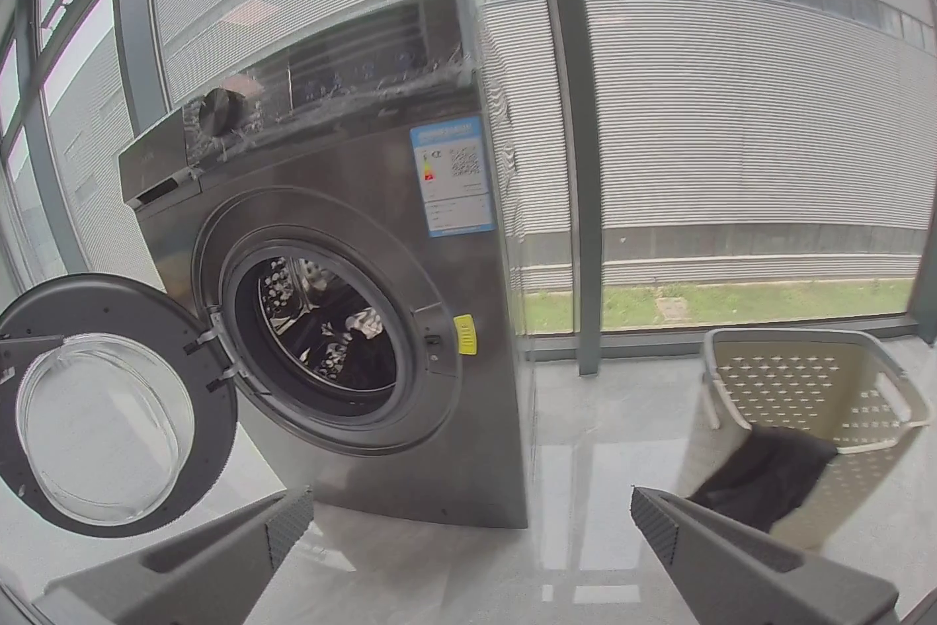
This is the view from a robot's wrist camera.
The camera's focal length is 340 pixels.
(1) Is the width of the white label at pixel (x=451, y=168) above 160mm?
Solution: no
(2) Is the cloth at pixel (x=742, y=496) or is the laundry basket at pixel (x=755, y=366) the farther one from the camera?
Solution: the laundry basket
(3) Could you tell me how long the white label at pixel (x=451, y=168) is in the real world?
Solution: around 110mm
